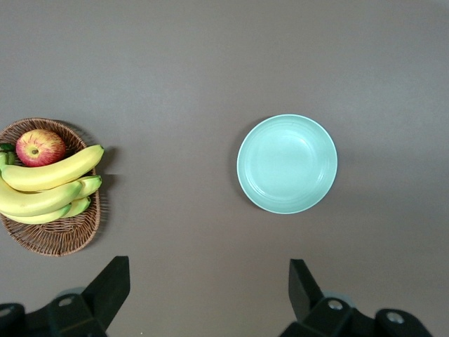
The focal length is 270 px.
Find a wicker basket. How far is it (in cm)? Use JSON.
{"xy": [63, 236], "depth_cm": 57.2}
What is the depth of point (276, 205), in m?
0.56
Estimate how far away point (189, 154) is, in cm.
55.5
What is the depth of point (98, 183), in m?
0.51
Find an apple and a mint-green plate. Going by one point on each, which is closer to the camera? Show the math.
Apple: at (39, 147), depth ≈ 48.1 cm
Mint-green plate: at (287, 154), depth ≈ 55.4 cm
Comparison: 48.1 < 55.4
Closer to the camera: apple
